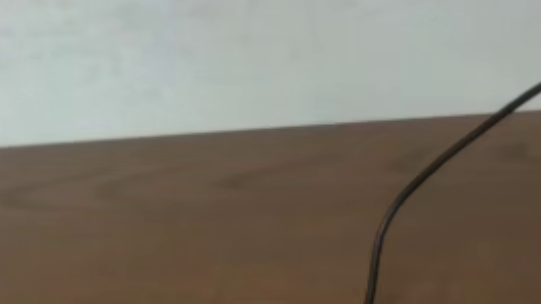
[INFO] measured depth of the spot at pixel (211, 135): 64cm
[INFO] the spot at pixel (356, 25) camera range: 58cm
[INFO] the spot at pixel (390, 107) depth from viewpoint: 61cm
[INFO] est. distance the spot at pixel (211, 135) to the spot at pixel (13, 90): 19cm
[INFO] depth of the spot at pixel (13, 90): 65cm
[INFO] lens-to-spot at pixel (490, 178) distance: 49cm
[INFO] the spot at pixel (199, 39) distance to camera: 61cm
